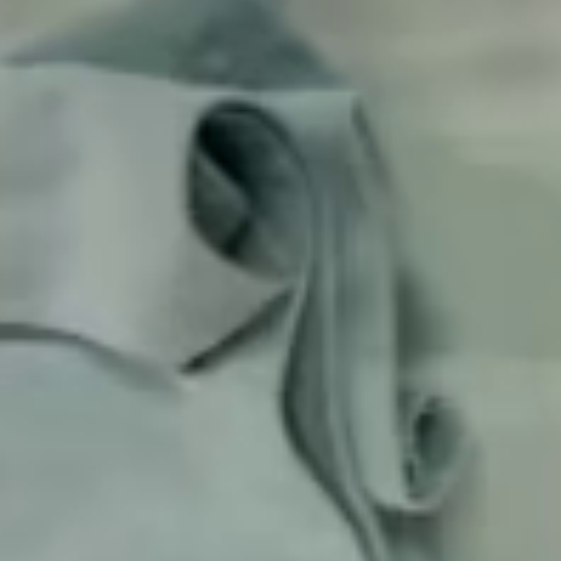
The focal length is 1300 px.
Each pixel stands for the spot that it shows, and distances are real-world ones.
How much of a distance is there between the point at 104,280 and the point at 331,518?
63 millimetres

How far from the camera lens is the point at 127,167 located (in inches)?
9.55

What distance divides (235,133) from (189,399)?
0.174 feet

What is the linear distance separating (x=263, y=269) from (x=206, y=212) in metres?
0.01

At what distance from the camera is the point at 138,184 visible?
24.2 centimetres

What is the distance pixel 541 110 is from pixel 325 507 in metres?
0.08

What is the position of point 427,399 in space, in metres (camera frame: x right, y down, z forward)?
(0.027, 0.021, 0.234)

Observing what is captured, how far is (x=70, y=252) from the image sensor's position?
0.25 meters

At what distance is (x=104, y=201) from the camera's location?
24.7 cm

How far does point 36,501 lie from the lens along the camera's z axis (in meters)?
0.28

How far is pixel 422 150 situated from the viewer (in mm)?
227

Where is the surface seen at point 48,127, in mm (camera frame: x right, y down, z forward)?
(-45, -29, 252)

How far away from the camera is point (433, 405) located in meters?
0.23

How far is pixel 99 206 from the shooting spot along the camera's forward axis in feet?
0.81

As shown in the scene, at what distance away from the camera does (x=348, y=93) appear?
228mm

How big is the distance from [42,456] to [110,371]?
0.091 feet

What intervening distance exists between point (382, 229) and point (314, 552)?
6.2 cm

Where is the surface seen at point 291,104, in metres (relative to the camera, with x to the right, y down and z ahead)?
(0.002, -0.031, 0.230)
